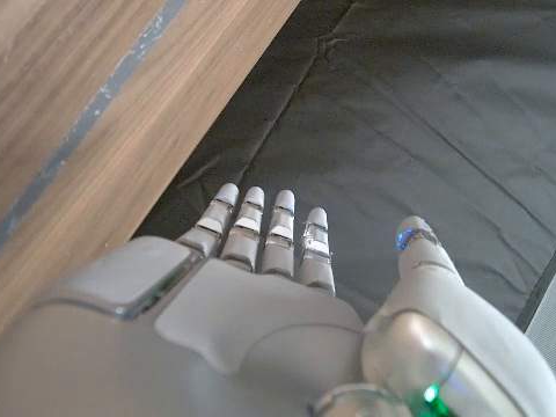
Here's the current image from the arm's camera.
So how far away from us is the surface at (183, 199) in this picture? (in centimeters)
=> 48.8 cm
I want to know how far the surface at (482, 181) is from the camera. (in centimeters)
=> 52.4 cm
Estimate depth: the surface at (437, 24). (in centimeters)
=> 56.5 cm
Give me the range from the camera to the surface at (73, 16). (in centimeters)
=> 17.4 cm
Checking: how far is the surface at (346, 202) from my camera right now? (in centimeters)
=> 52.6 cm
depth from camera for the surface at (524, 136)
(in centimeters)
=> 52.6 cm
